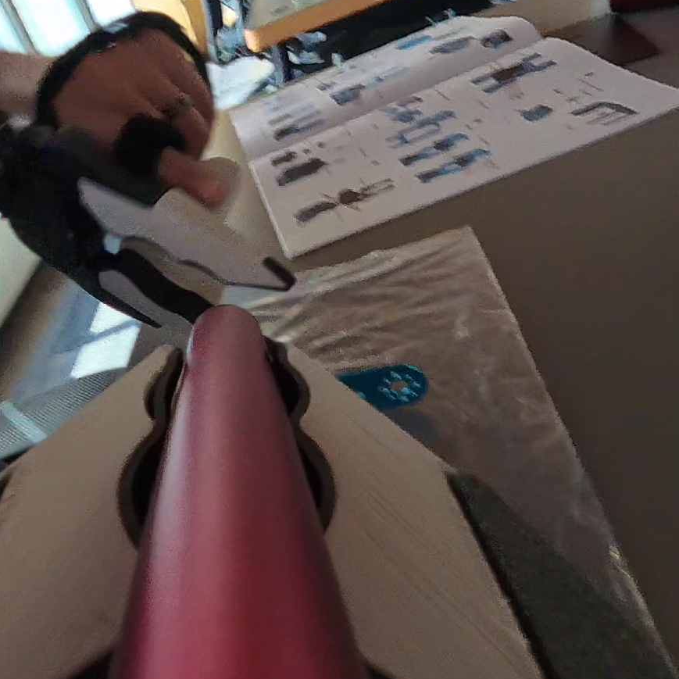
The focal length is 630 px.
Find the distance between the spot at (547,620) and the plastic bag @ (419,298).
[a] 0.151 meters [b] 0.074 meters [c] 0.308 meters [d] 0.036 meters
c

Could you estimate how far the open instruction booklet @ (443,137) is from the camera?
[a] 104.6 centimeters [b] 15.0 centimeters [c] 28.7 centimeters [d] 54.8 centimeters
d

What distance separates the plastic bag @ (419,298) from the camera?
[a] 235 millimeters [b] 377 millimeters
b

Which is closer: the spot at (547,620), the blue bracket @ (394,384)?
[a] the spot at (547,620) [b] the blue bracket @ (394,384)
a

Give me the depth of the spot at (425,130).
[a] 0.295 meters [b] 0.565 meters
b

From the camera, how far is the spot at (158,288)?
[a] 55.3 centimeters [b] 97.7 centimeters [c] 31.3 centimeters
c

